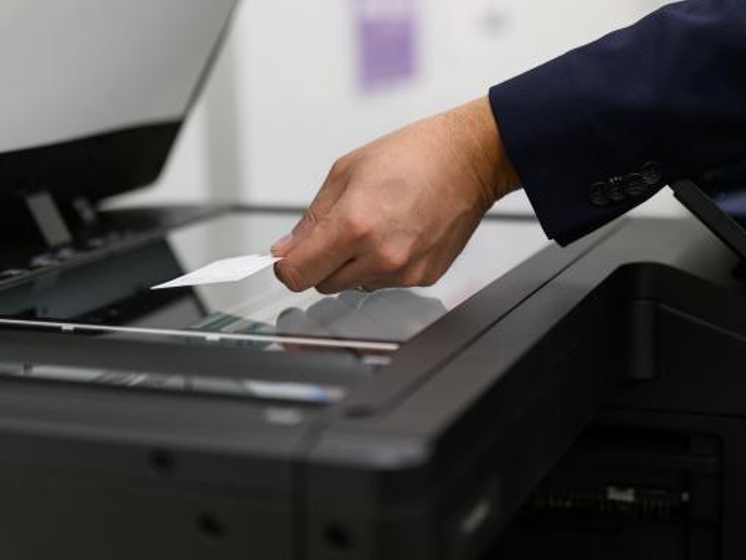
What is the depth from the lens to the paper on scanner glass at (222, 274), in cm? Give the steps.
Opposite edges: (151, 287), (272, 266)
Physical size across the line of sight ≈ 6.3 cm
Size in pixels = √((272 − 151)² + (287 − 266)²) = 123 px
Focal length ≈ 1180 px
Distance from the camera = focal length × physical size ÷ size in pixels = 1180 × 6.3 ÷ 123 = 60.4 cm
